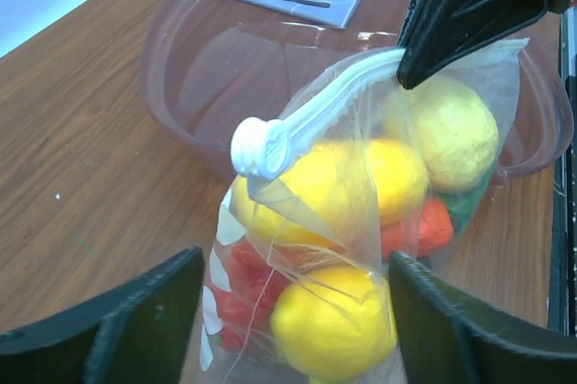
**Question:** How far would the fingers have to move in a straight line to touch the food located at <455, 129>?
A: 0.298 m
B: 0.139 m
C: 0.638 m
**Answer:** B

**Question:** How far would the fingers have to move in a straight line to touch the bag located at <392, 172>?
A: 0.138 m
B: 0.050 m
C: 0.083 m
D: 0.229 m
**Answer:** C

